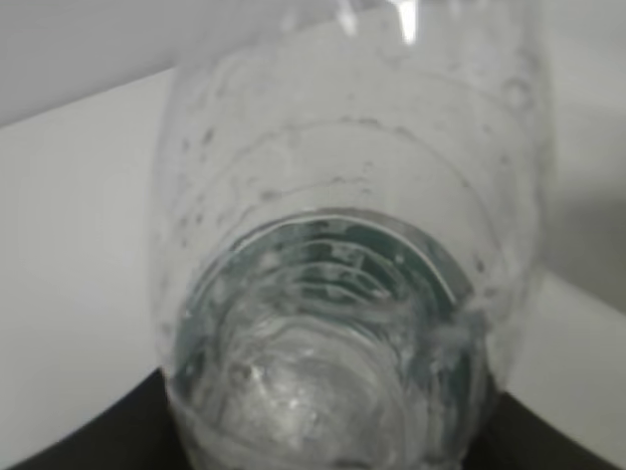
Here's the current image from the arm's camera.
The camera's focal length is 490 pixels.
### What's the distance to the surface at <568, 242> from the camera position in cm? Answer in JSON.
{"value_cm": 22.0}

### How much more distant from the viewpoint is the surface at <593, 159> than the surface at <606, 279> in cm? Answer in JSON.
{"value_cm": 6.0}

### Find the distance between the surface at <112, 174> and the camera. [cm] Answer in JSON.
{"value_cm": 28.7}

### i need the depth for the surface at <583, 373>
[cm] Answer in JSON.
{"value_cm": 17.3}

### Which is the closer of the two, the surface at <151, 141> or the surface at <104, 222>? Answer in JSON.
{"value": "surface at <104, 222>"}

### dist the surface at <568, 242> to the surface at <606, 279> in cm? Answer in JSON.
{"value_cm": 2.3}

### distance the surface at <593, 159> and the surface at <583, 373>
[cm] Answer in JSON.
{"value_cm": 13.9}

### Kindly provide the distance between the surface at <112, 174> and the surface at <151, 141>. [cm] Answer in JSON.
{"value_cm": 3.8}

